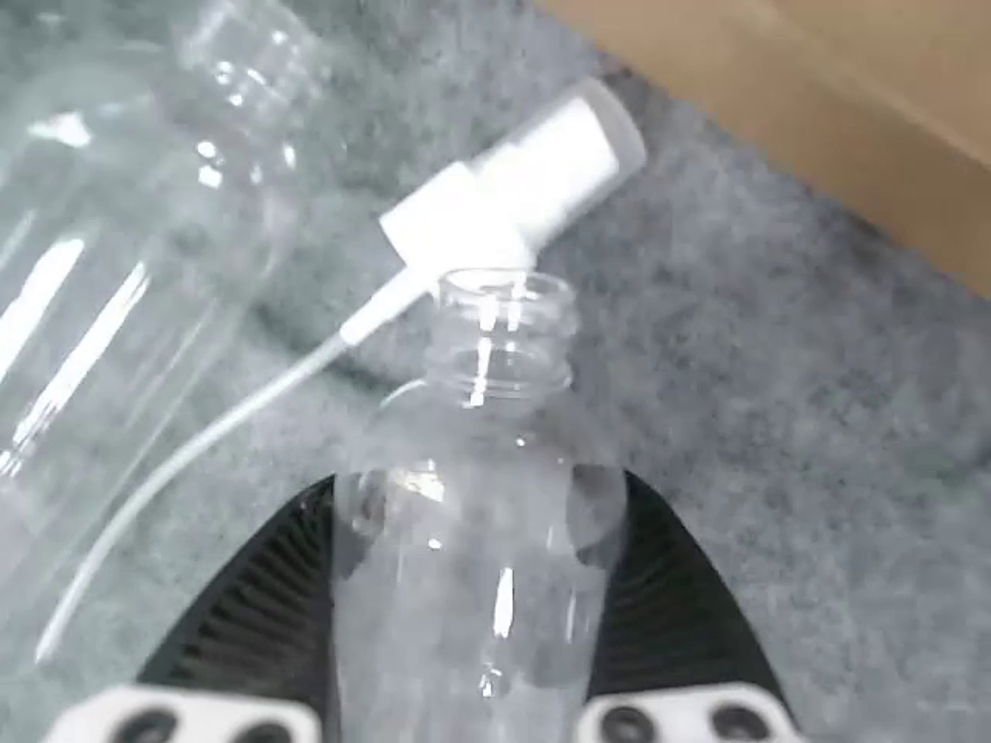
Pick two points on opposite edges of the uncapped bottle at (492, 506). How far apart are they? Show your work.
True size ≈ 4.8 cm
Edge pixels: (335, 506), (624, 506)
Apparent size = 624 - 335 = 289 px
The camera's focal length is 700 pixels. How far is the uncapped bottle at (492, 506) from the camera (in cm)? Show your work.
Distance = focal length × true size / apparent size = 700 × 4.8 / 289 = 11.6 cm
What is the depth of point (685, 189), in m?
0.124
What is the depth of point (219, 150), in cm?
12.0
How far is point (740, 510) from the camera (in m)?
0.141
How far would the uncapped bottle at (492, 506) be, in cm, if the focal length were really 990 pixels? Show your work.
Distance = focal length × true size / apparent size = 990 × 4.8 / 289 = 16.4 cm
